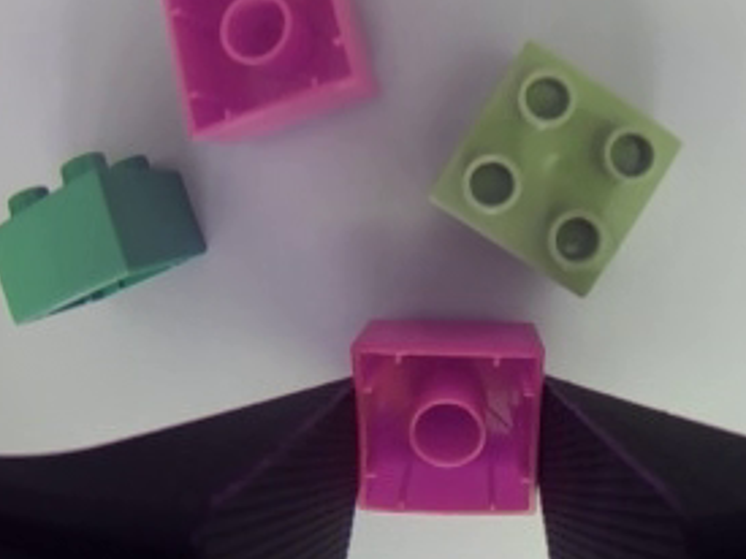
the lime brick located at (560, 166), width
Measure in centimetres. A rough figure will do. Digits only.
3
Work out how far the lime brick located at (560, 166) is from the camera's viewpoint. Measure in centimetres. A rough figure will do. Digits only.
10
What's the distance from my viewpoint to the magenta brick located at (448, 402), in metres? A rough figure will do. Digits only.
0.09
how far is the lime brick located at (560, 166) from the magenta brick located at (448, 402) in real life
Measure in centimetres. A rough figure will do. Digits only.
4
